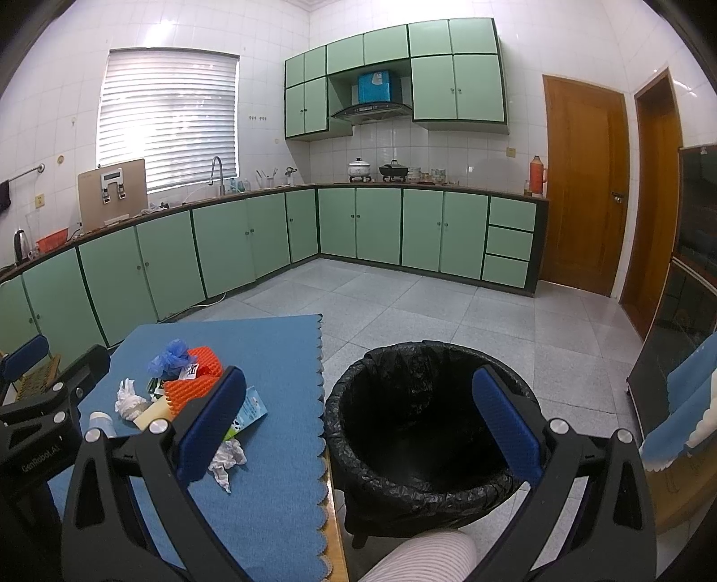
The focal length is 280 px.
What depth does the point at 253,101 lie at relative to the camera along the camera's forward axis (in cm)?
212.7

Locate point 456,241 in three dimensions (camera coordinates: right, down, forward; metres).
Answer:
(0.749, -0.407, 2.023)

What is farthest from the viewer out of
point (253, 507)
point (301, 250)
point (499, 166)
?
point (301, 250)

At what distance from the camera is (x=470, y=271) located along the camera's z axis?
2.051m

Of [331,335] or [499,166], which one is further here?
[499,166]

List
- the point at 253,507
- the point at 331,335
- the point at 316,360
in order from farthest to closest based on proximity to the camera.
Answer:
the point at 331,335 → the point at 316,360 → the point at 253,507

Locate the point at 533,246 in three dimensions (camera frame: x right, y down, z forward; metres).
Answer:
(1.265, -0.346, 1.698)

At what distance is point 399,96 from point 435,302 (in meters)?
2.014

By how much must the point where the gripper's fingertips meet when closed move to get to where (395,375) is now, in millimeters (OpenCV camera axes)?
(64, 116, 363)

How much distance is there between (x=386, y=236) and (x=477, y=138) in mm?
1271

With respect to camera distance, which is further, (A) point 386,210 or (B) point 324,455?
(A) point 386,210

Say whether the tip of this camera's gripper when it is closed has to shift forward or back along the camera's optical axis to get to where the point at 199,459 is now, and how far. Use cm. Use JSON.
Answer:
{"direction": "back", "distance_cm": 6.4}

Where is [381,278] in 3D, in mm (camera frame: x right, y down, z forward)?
(168, -120, 2244)

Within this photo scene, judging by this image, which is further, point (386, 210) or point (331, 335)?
point (386, 210)

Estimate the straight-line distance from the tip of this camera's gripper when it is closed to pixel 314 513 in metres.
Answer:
0.248

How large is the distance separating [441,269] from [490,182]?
3.111 ft

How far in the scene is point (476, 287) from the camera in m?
2.039

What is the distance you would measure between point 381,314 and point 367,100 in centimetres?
200.4

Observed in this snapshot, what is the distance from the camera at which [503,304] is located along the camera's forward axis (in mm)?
1761

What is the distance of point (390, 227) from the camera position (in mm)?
2293

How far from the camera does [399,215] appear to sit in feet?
7.218

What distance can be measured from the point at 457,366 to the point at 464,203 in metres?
1.714

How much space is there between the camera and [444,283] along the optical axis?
2.140 meters

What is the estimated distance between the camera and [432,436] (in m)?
0.520

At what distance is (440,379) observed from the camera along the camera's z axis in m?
0.506

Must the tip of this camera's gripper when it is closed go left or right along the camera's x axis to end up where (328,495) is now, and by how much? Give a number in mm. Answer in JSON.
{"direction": "left", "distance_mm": 40}

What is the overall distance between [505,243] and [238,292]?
211.0cm
